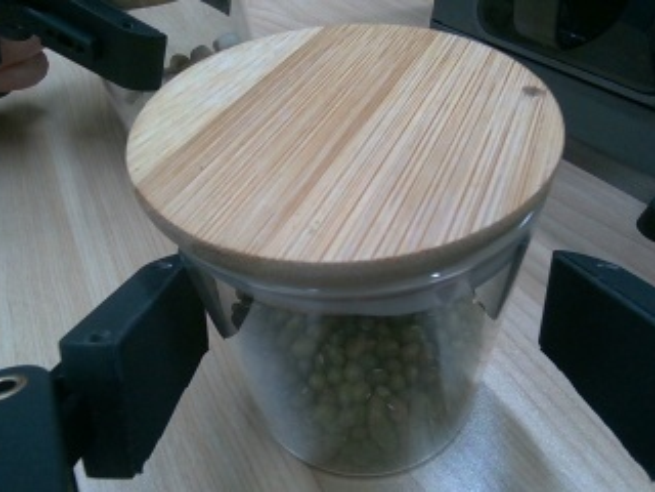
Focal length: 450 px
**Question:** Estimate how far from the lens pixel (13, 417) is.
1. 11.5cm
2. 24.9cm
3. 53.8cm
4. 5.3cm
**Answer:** 4

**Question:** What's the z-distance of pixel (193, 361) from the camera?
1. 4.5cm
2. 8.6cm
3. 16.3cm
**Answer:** 2

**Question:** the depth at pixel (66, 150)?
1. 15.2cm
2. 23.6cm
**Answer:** 2

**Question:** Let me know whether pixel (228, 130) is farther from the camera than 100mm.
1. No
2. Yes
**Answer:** 1

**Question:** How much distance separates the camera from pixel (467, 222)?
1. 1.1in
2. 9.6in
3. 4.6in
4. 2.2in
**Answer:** 4

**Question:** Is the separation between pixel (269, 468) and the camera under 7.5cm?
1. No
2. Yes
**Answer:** 1

